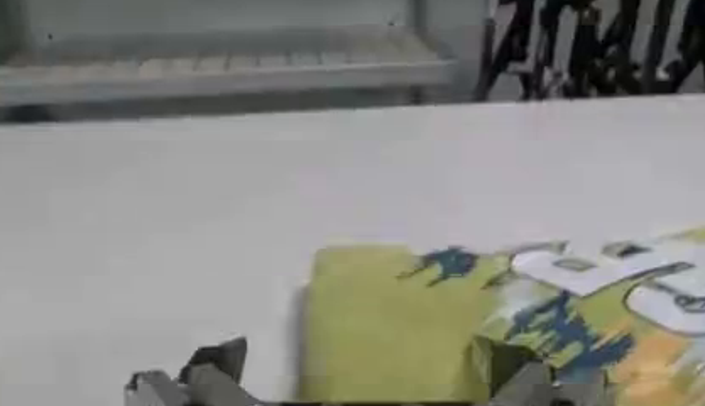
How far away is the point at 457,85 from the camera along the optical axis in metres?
1.028

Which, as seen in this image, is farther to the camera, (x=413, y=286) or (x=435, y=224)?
(x=435, y=224)

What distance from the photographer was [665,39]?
4.115ft

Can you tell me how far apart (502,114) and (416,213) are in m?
0.238

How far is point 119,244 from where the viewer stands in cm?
34.2

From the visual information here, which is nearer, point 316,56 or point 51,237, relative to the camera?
point 51,237

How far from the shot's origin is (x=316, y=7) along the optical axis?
1317mm

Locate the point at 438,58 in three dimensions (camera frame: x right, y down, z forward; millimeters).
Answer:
(163, -275, 1078)

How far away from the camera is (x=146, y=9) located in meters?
1.264

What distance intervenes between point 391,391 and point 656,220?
241 mm

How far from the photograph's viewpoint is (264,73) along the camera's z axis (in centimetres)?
99.1

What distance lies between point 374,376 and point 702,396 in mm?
129

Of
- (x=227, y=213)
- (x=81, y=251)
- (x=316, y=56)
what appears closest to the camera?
(x=81, y=251)

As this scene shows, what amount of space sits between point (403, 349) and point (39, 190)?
0.317 metres

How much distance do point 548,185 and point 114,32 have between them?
3.830 ft

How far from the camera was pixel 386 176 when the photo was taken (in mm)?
434

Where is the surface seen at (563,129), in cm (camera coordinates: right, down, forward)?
(19.7, -6.9, 53.1)

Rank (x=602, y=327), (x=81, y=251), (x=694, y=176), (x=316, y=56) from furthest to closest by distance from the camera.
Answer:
(x=316, y=56) → (x=694, y=176) → (x=81, y=251) → (x=602, y=327)

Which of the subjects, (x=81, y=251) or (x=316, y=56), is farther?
(x=316, y=56)

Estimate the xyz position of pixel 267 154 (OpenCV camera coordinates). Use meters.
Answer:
(-0.072, -0.041, 0.474)

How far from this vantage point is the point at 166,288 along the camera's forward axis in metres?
0.301

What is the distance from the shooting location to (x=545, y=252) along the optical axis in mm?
321

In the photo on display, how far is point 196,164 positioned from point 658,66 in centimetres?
126.7
